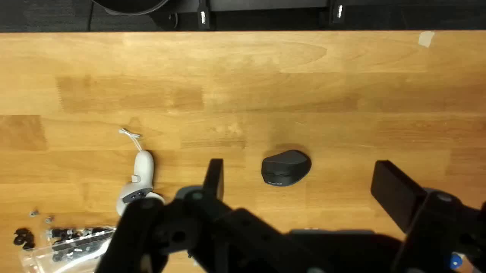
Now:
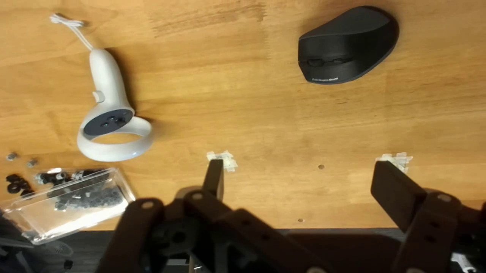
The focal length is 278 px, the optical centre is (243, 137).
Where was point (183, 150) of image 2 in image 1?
hidden
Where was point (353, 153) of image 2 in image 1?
[288, 227]
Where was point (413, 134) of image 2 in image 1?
[321, 217]
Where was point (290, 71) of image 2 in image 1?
[255, 175]
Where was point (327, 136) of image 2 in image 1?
[273, 215]
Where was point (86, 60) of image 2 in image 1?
[131, 155]
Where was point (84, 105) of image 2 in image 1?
[115, 181]
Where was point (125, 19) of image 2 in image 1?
[165, 136]
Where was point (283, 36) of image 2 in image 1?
[254, 157]
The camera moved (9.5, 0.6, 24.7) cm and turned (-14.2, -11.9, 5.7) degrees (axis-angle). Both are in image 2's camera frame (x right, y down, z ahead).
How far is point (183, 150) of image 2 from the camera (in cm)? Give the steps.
In image 1: hidden, so can't triangulate
Estimated depth ≈ 44.9 cm
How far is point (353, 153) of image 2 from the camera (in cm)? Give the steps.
In image 1: (288, 227)
Lens distortion: small
Without the rotation = (288, 227) rotated by (14.2, 11.9, -5.7) degrees = (352, 150)
Disparity in y = 150 − 153 = -3 px, too small to triangulate
Estimated depth ≈ 40.8 cm
